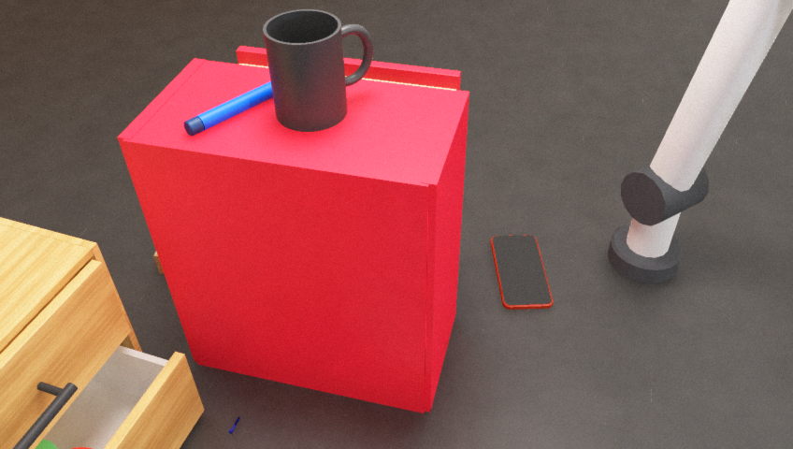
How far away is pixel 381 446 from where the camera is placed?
0.81m

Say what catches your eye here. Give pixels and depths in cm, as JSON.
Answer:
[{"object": "marker", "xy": [228, 109], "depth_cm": 68.6}]

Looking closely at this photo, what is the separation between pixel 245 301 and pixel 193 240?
96mm

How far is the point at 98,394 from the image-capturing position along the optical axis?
2.824 feet

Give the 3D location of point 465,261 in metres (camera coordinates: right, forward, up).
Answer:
(0.103, 1.041, -0.055)

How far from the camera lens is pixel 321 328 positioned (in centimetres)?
78.7

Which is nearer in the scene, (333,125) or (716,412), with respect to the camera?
(333,125)

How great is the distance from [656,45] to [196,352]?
3.920 ft

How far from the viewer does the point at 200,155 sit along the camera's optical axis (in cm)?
65.7

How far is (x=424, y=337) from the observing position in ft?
2.46

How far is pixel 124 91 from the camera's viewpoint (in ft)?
4.68

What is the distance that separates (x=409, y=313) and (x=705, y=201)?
651 millimetres

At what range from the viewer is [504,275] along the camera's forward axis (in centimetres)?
100.6

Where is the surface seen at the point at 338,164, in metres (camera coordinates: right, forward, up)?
(-0.053, 0.637, 0.055)

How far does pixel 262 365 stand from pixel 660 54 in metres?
1.12

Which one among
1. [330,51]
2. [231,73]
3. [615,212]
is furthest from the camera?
[615,212]

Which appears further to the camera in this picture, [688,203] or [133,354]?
[688,203]

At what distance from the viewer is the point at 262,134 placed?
0.68 meters
